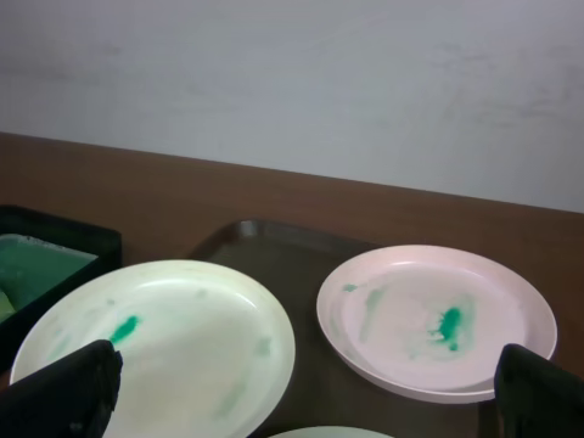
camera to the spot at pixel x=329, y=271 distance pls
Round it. 43 centimeters.
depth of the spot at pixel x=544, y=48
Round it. 48 centimeters.
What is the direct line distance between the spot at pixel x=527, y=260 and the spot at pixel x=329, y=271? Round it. 23 centimeters.
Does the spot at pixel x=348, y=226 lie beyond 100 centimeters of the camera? No.
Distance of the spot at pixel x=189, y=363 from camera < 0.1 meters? No.
